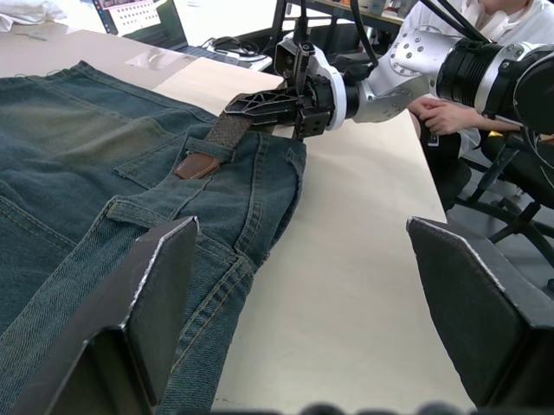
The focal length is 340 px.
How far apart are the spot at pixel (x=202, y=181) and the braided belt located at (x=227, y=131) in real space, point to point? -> Approximately 6.6 cm.
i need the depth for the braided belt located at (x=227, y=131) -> Approximately 34.1 cm.
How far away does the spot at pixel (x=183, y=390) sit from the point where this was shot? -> Approximately 16.8 cm.
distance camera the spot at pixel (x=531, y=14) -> Approximately 90.5 cm.
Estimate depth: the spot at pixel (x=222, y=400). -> Approximately 18.1 cm.
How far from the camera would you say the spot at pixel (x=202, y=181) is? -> Approximately 30.4 cm.
